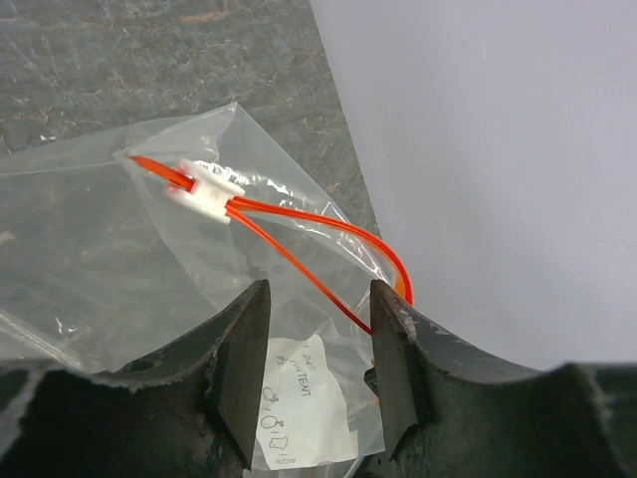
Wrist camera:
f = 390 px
which farther the spot at pixel (401, 124) or the spot at pixel (144, 113): The spot at pixel (401, 124)
the spot at pixel (517, 358) depth: 62.5 cm
depth offset the spot at pixel (241, 430) relative to the spot at pixel (443, 390): 3.7 cm
camera-nearest of the spot at pixel (176, 284) and the spot at pixel (602, 258): The spot at pixel (176, 284)
line length the spot at pixel (443, 390) to the spot at pixel (517, 358): 65.8 cm
